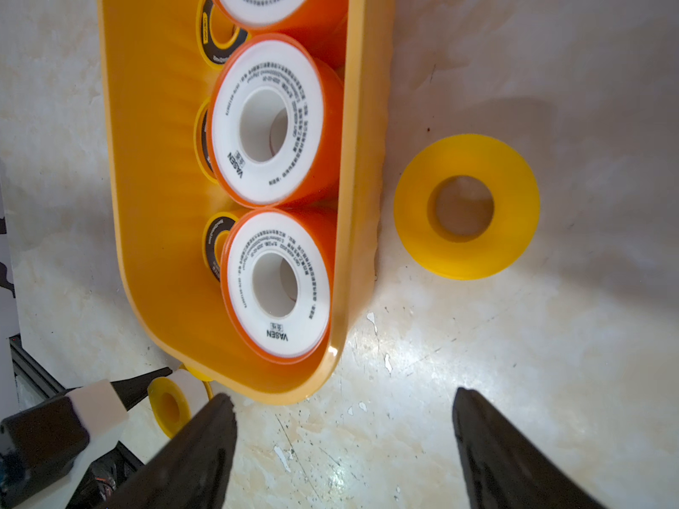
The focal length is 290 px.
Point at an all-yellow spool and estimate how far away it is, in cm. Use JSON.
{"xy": [455, 257], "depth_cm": 12.8}
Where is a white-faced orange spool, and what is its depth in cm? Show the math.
Position in the image: (279, 246)
Endpoints: (272, 362), (280, 209)
Size in the image = sqrt((280 - 272)^2 + (362 - 209)^2) = 153 px
True size: about 7.2 cm
Depth = focal length * true size / size in the image = 290 * 7.2 / 153 = 13.6 cm
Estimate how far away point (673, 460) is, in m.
0.122
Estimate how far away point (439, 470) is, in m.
0.172
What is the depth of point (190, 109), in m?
0.204
